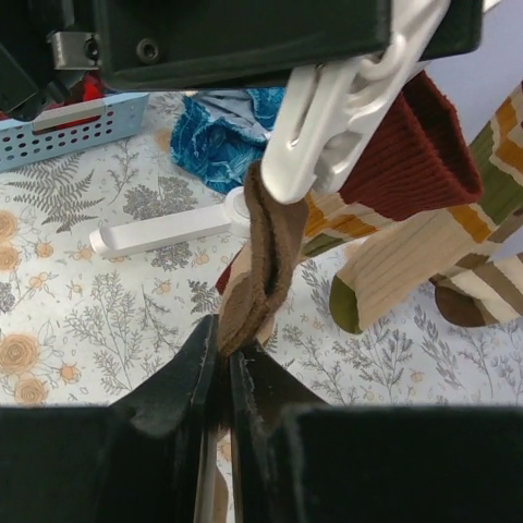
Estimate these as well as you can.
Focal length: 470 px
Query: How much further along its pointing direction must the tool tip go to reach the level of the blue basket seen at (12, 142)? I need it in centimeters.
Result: 34.4
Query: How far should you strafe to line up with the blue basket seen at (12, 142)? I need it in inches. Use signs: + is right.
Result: -9.1
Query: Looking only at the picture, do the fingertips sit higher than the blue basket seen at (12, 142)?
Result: no
